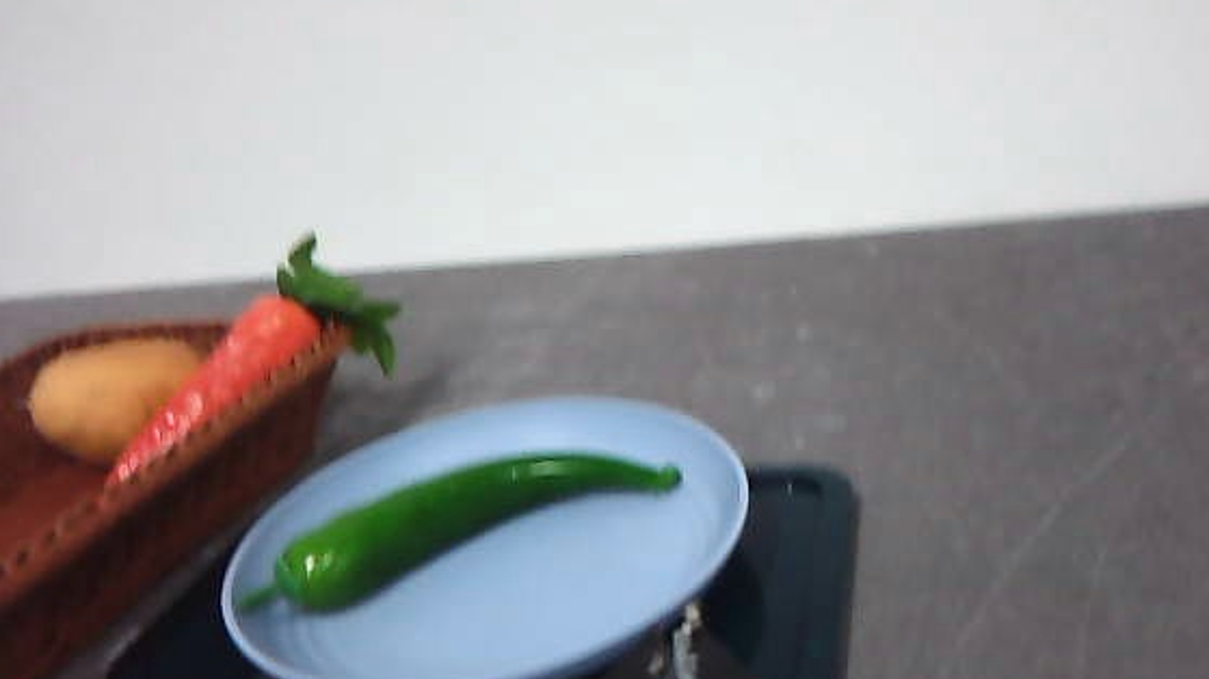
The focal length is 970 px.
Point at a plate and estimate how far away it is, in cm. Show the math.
Position in the image: (535, 602)
Opposite edges: (233, 639), (742, 470)
Size in the image = sqrt((742 - 233)^2 + (639 - 470)^2) = 536 px
True size ≈ 19.1 cm
Distance = focal length * true size / size in the image = 970 * 19.1 / 536 = 34.6 cm
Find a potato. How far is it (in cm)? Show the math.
Position in the image: (98, 392)
Opposite edges: (51, 443), (144, 340)
Size in the image = sqrt((144 - 51)^2 + (443 - 340)^2) = 139 px
True size ≈ 6.5 cm
Distance = focal length * true size / size in the image = 970 * 6.5 / 139 = 45.4 cm
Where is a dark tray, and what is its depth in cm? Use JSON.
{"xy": [775, 606], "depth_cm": 34.8}
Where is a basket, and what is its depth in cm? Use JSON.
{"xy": [68, 552], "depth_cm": 34.1}
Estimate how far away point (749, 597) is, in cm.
35.3
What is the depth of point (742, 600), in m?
0.353
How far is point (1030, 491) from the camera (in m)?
0.390
